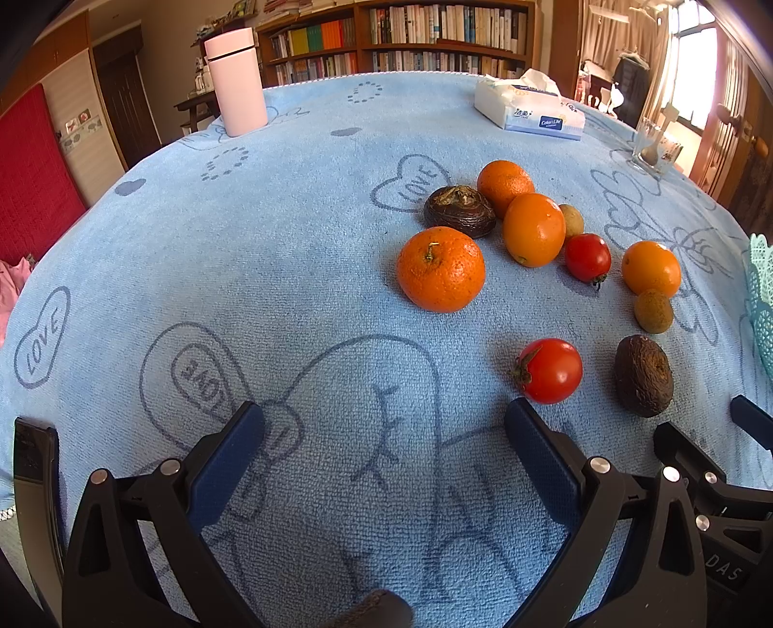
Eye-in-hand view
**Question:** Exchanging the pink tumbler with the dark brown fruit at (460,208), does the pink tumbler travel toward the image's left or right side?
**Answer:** right

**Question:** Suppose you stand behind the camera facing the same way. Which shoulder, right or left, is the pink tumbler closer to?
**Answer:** left

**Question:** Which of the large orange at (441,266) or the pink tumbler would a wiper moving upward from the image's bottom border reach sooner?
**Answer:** the large orange

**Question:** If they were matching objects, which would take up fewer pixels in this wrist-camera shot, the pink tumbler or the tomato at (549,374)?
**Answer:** the pink tumbler

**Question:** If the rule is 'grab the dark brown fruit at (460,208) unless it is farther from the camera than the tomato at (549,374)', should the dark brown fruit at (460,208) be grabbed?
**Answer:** no

